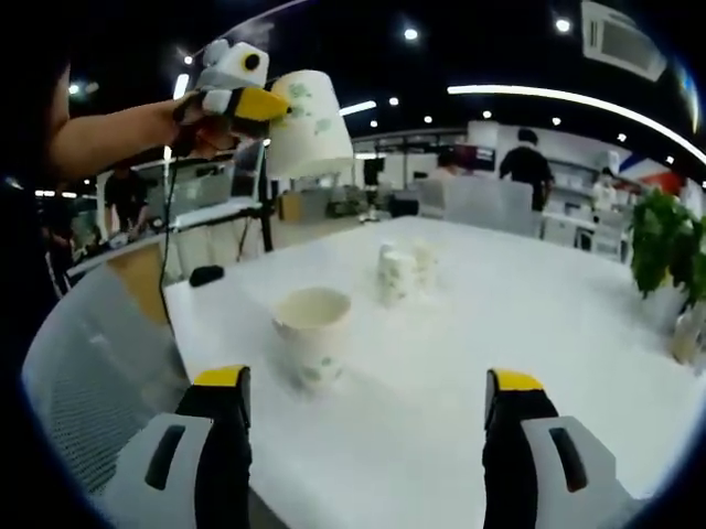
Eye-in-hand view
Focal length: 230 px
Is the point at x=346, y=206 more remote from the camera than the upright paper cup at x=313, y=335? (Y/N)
Y
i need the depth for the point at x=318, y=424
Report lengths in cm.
About 17.7 centimetres.
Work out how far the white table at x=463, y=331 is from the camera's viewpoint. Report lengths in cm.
Approximately 30.9 centimetres.
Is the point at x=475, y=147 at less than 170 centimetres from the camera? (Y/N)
N
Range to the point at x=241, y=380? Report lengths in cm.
About 8.4 centimetres.
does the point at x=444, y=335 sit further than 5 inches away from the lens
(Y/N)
Y
